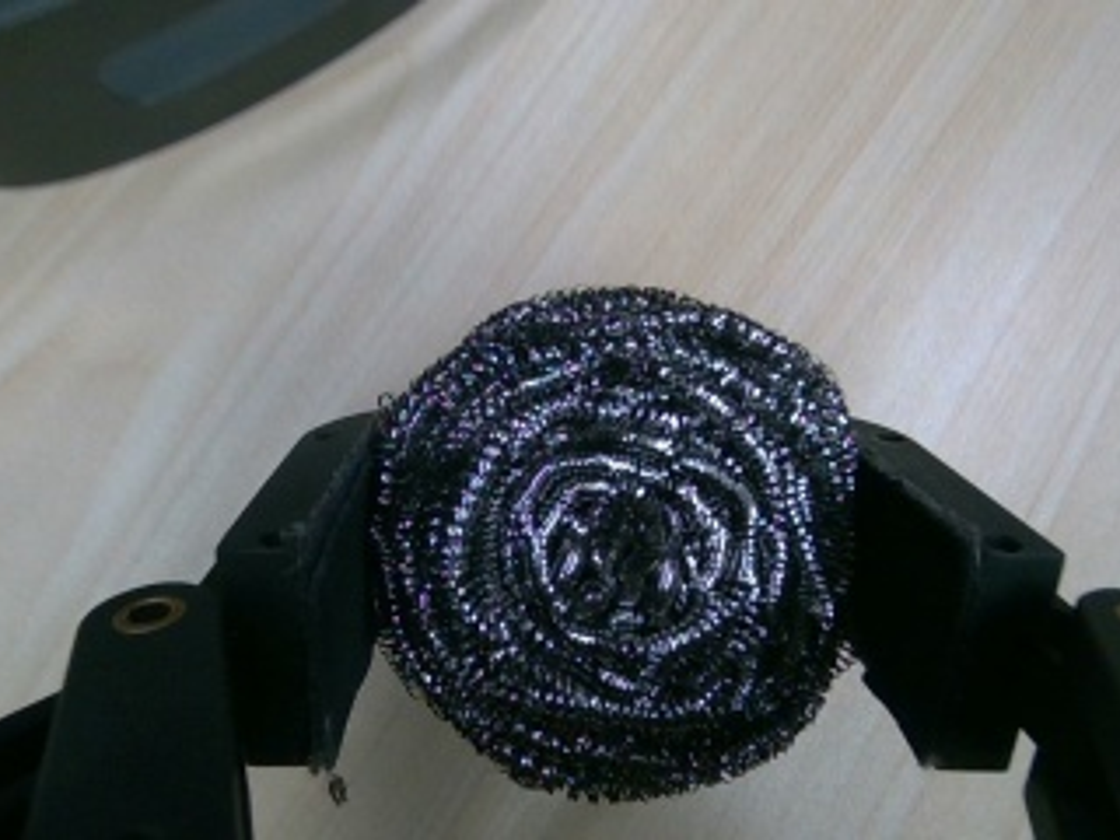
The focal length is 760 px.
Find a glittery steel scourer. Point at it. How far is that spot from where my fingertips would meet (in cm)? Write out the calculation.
Where the fingertips would meet: pixel (597, 470), depth ~ 11.4 cm
Glittery steel scourer: pixel (610, 516), depth ~ 8.2 cm
Ahead = object depth - fingertip depth = 8.2 - 11.4 = -3.2 cm
Right of the fingertips ~ -0.1 cm
Down from the fingertips ~ 0.3 cm
Total distance = sqrt(ahead**2 + right**2 + down**2) = sqrt((-3.2)**2 + (-0.1)**2 + 0.3**2) = 3.2 cm
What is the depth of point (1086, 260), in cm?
14.9
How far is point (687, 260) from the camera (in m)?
0.148
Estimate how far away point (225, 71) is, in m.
0.142
